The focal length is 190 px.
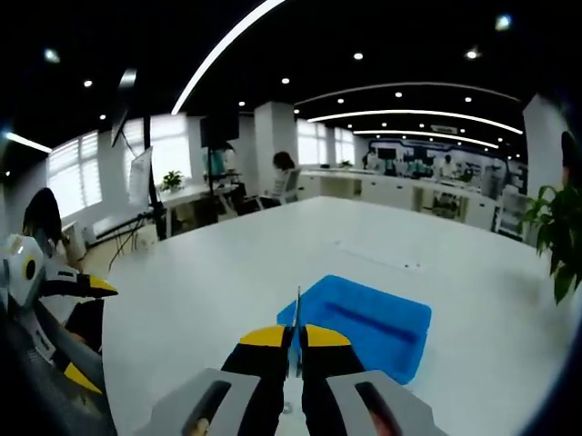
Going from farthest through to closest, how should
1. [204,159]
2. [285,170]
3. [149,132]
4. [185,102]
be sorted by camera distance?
[185,102]
[285,170]
[204,159]
[149,132]

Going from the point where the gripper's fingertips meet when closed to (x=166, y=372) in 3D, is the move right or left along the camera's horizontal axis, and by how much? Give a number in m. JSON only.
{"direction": "left", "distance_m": 0.168}

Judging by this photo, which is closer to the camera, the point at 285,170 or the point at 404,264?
the point at 404,264

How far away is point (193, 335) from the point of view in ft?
0.755

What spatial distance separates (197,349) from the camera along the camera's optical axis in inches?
8.20

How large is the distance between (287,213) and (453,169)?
16.791ft

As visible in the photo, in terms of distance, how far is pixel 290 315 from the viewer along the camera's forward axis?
22.0 centimetres

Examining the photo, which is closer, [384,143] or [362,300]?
[362,300]

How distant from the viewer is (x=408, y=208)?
2.215 metres

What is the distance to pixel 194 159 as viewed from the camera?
4.010m

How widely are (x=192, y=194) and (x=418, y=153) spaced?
5427 millimetres

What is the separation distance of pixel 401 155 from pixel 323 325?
18.886 ft

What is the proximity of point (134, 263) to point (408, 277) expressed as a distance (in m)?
0.724

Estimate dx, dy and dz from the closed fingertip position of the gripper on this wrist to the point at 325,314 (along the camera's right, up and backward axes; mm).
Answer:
(45, -63, -147)

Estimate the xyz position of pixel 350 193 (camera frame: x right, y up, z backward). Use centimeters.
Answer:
(120.7, 84.3, -385.6)

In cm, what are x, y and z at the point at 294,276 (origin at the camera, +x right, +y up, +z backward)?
(0.2, -8.8, -38.3)

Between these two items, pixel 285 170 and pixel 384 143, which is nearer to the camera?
pixel 285 170

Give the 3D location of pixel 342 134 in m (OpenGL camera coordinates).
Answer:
(1.606, 3.202, -5.541)

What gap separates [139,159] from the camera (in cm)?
60.0

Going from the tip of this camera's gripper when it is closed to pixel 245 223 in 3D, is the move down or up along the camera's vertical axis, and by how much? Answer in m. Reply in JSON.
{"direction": "up", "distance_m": 0.097}

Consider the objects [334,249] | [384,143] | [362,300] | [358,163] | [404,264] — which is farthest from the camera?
[358,163]

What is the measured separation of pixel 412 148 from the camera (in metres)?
4.265

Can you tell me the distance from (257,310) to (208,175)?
5.698ft

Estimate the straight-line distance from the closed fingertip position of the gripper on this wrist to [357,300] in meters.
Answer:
0.167

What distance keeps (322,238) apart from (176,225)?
6.983 ft

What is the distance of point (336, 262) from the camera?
426 mm

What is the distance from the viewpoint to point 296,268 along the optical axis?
412mm
